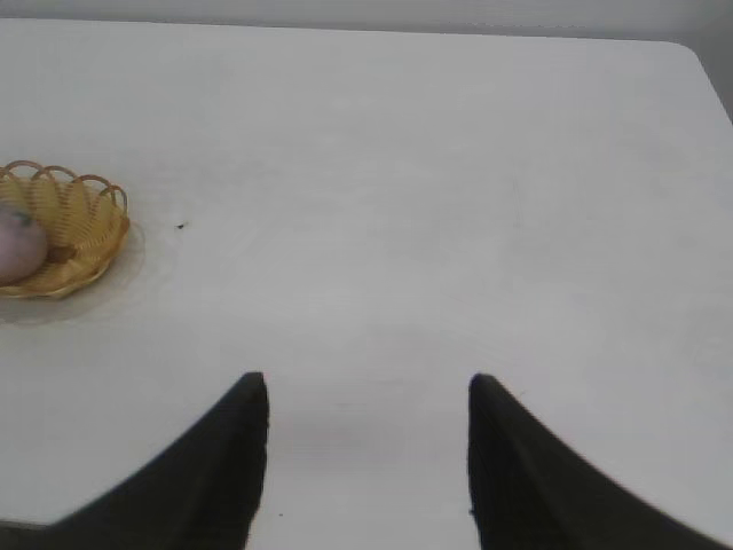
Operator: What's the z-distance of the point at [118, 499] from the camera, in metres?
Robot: Maybe 0.076 metres.
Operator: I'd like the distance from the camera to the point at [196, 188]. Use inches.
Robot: It's about 18.6 inches away.
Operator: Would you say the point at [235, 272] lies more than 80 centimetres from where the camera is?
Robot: nope
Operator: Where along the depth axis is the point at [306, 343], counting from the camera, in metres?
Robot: The depth is 0.377 metres.
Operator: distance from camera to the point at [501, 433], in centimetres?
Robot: That's 9.7 centimetres.
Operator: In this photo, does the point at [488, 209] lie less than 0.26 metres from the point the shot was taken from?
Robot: nope
